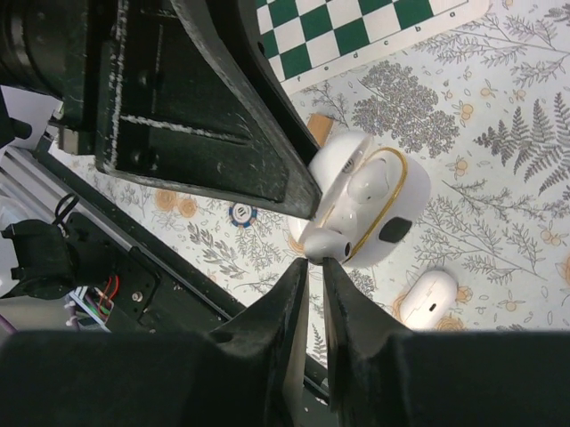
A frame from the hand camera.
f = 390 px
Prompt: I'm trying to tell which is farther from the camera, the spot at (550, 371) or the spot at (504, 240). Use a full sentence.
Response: In terms of distance to the camera, between the spot at (550, 371) and the spot at (504, 240) the larger belongs to the spot at (504, 240).

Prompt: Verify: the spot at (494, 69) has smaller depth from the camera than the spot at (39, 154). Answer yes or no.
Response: Yes.

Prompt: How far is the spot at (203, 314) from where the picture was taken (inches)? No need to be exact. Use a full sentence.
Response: The spot at (203, 314) appears at a camera distance of 20 inches.

